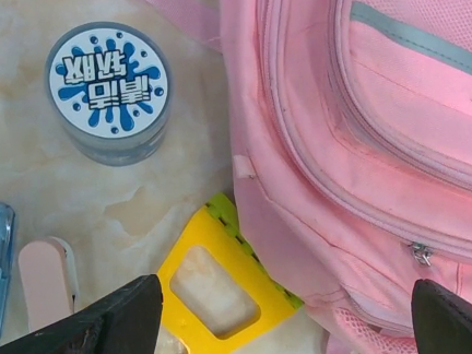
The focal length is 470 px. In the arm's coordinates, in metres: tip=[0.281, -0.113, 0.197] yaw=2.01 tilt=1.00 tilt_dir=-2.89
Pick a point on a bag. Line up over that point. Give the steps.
Bag: at (447, 91)
Where the gripper would land: (208, 285)
Gap right in the picture: about 0.096 m
Gap up in the picture: about 0.095 m
Picture right, in the arm's axes = (cos(yaw), sin(yaw)) = (cos(2.01), sin(2.01)) = (-0.425, 0.905)
Picture up, in the arm's axes = (-sin(yaw), cos(yaw)) = (-0.905, -0.425)
Move = gap right * picture right + gap up * picture up = 0.096 * (-0.425, 0.905) + 0.095 * (-0.905, -0.425) = (-0.127, 0.047) m
Target = tip + move = (0.281, -0.113) + (-0.127, 0.047) = (0.154, -0.066) m
Distance to move = sqrt((-0.127)^2 + 0.047^2) = 0.135 m
Lined up before the move (within 0.02 m)? 0.135 >= 0.02, so no
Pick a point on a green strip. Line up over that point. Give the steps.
Green strip: at (402, 33)
Where the gripper would land: (208, 285)
Gap right in the picture: about 0.070 m
Gap up in the picture: about 0.119 m
Picture right, in the arm's axes = (cos(yaw), sin(yaw)) = (cos(2.01), sin(2.01)) = (-0.425, 0.905)
Picture up, in the arm's axes = (-sin(yaw), cos(yaw)) = (-0.905, -0.425)
Move = gap right * picture right + gap up * picture up = 0.070 * (-0.425, 0.905) + 0.119 * (-0.905, -0.425) = (-0.137, 0.013) m
Target = tip + move = (0.281, -0.113) + (-0.137, 0.013) = (0.144, -0.100) m
Distance to move = sqrt((-0.137)^2 + 0.013^2) = 0.138 m
Lined up before the move (within 0.02 m)? 0.138 >= 0.02, so no
